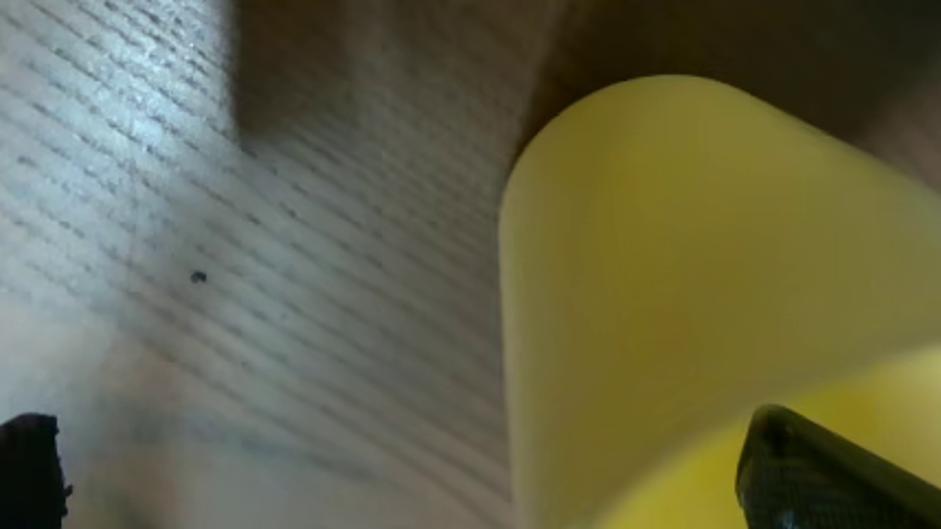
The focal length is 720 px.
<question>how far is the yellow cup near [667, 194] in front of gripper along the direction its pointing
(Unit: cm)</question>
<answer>1.4 cm</answer>
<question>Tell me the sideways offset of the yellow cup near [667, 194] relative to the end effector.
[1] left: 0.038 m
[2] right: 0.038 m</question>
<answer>2</answer>
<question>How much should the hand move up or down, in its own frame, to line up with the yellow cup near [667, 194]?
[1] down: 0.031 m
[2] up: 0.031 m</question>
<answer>2</answer>
